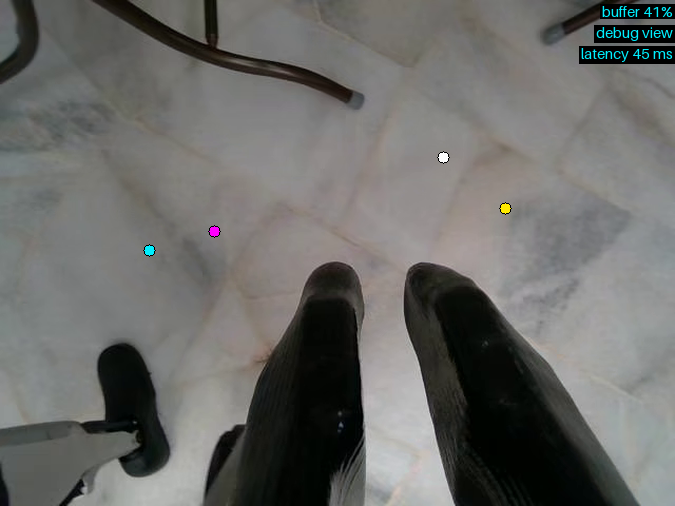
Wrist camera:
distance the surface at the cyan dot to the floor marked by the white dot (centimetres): 48.3
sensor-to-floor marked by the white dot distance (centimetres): 66.9
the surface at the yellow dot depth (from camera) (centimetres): 66.0
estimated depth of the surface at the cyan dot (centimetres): 66.2
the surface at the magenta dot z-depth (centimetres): 66.4
